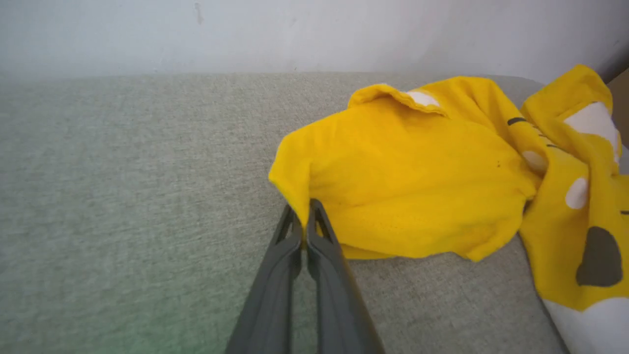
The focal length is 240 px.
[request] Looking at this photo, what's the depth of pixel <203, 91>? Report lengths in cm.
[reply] 17.8 centimetres
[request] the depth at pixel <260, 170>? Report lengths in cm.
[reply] 13.8 centimetres
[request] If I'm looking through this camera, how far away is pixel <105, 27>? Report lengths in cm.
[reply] 23.4 centimetres
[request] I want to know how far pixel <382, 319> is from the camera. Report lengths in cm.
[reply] 10.2 centimetres
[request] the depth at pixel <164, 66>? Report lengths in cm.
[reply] 28.2 centimetres
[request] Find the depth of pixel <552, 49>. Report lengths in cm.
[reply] 44.6 centimetres
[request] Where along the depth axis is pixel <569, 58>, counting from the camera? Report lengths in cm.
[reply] 48.2 centimetres
